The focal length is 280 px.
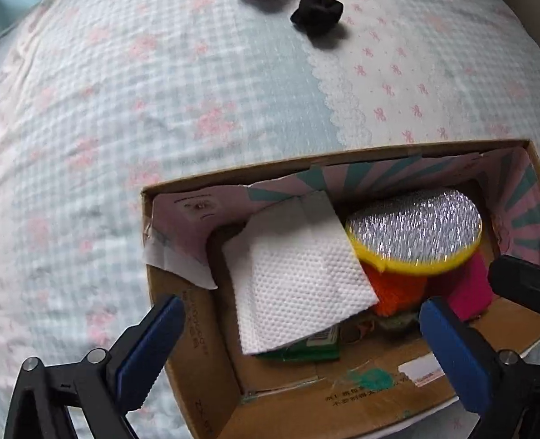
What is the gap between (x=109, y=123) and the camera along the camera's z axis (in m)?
0.27

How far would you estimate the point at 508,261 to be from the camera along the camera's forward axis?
8.5cm

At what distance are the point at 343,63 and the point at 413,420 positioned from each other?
1.139ft

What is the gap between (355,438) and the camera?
12.7cm

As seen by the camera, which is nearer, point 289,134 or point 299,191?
point 299,191

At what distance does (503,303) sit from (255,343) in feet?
0.80

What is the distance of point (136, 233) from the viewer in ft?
0.83

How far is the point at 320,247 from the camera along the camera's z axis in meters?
0.19

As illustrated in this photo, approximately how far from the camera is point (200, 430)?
0.13 meters

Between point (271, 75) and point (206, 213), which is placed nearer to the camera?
point (206, 213)

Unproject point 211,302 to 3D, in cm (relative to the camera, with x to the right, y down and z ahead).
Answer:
(-5.0, 6.9, 22.4)

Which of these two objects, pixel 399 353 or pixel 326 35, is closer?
pixel 399 353

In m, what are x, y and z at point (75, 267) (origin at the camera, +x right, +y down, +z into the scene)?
(-0.213, 0.051, 0.246)

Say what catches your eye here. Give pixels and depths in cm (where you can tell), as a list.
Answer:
- bed cover (121,131): 27.0 cm
- white paper towel (298,276): 19.0 cm
- open cardboard box (326,416): 14.7 cm
- black scrunchie (316,15): 25.7 cm
- green packet (303,346)
- magenta pouch (469,297): 18.2 cm

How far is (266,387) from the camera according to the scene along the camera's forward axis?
0.716 ft

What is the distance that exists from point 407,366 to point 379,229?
0.364ft

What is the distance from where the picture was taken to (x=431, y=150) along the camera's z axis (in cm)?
16.3

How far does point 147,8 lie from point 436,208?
45.6cm
